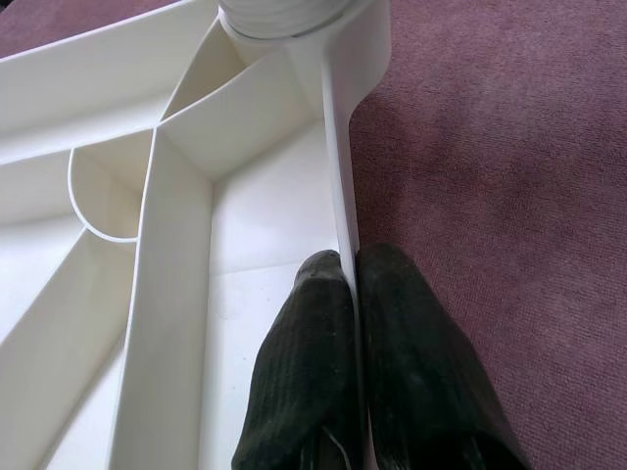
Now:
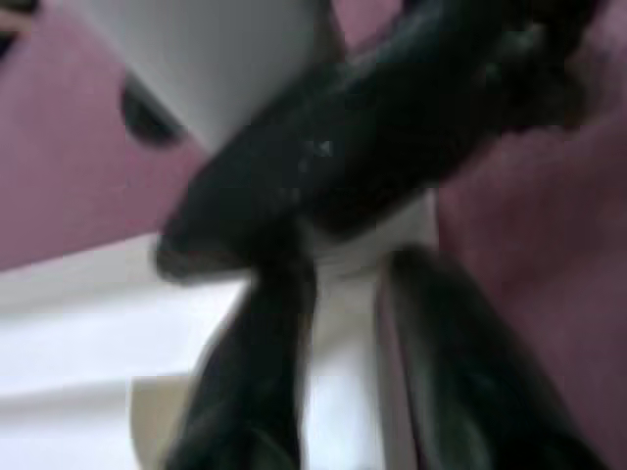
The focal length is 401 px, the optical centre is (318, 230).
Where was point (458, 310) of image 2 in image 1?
on the gripper
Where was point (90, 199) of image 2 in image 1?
hidden
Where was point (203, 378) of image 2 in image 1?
on the gripper
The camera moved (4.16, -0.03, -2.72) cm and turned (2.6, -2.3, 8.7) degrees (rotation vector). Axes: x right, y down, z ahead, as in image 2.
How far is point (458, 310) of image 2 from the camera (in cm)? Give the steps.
Match in image 1: it moves with the camera, so can't triangulate
Depth ≈ 6.7 cm
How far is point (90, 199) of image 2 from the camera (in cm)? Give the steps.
Match in image 1: hidden, so can't triangulate
Depth ≈ 27.7 cm
